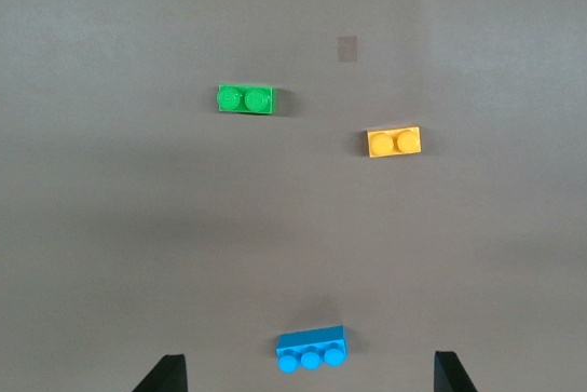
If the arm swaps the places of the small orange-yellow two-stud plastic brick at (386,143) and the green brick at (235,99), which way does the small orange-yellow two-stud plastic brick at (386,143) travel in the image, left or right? left
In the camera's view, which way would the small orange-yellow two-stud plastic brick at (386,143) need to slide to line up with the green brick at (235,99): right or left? left
